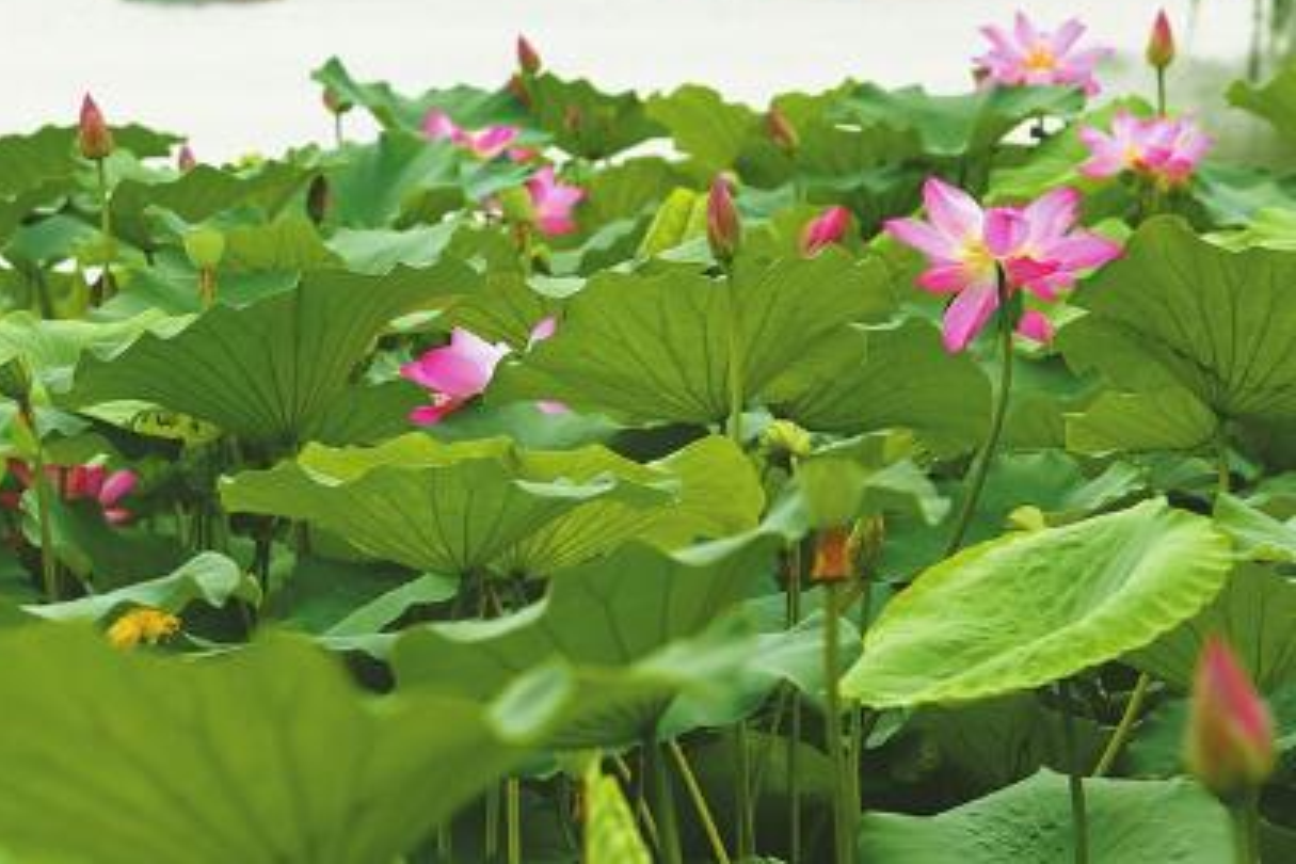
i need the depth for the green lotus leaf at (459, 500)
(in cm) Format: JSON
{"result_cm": 303.7}
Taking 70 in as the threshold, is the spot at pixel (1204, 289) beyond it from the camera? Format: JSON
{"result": true}
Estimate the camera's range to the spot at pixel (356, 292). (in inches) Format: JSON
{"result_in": 136.9}
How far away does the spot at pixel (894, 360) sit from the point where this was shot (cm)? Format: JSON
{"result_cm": 362.7}
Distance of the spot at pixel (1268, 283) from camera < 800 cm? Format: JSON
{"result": true}
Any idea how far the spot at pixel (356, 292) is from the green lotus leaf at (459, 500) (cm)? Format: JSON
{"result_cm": 47.0}
